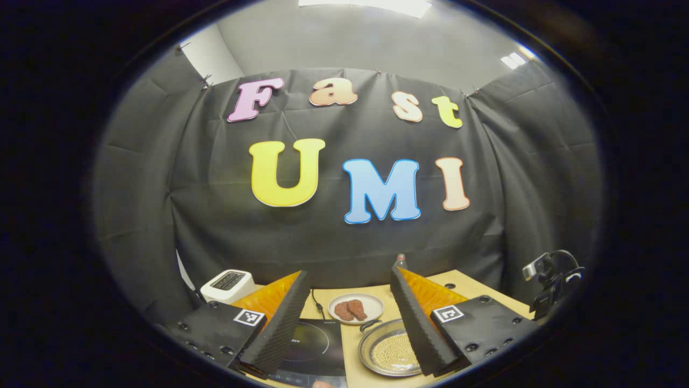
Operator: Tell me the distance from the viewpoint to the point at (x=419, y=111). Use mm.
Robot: 849 mm
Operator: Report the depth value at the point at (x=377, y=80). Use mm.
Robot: 880 mm
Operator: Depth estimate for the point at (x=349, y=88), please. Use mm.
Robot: 856 mm
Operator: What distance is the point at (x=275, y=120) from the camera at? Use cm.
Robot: 74.3 cm
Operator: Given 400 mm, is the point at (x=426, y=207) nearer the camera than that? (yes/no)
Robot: No
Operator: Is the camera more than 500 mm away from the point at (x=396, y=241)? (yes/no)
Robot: Yes
